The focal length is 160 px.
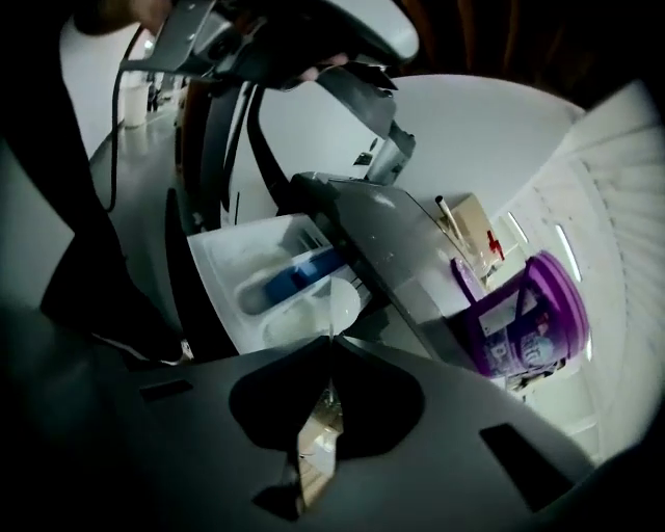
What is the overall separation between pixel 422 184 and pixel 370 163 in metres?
0.916

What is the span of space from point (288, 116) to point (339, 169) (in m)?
0.210

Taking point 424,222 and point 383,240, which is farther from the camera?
point 424,222

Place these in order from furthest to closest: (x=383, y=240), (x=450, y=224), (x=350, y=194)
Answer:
(x=450, y=224) > (x=350, y=194) > (x=383, y=240)

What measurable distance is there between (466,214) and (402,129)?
0.917m

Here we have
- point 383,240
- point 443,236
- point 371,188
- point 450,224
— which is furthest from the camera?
point 450,224

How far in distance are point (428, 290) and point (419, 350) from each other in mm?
91

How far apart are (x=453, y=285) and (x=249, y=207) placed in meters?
0.620

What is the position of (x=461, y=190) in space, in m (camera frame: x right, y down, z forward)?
(1.072, -0.580, 1.028)

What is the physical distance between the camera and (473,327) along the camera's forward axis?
0.181 metres

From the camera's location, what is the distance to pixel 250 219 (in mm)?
521

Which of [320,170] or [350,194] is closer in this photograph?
[350,194]

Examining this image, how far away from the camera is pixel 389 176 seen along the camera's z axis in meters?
1.019

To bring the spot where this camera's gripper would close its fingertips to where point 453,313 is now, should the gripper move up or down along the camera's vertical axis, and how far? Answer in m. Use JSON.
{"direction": "down", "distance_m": 0.030}

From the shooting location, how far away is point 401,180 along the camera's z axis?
1.301m

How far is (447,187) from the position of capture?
109.2cm

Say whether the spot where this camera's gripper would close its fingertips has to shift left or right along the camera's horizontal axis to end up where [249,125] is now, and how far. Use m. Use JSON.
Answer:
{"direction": "left", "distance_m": 0.234}

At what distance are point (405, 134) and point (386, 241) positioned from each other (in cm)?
106.1

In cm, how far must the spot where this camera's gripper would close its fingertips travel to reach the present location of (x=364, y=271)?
8.4

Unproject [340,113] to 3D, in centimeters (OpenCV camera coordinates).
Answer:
(1.8, -35.7, 30.0)

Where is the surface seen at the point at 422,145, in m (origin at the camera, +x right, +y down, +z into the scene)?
(0.766, -0.981, 1.064)

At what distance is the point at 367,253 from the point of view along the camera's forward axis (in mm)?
172

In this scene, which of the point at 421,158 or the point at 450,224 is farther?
the point at 421,158

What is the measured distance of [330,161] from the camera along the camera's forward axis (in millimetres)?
406

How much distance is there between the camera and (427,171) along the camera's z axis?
113.6 cm

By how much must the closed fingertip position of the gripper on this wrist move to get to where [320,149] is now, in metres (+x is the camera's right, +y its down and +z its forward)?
(-0.026, -0.349, 0.260)

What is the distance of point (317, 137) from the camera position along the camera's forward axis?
34.2cm
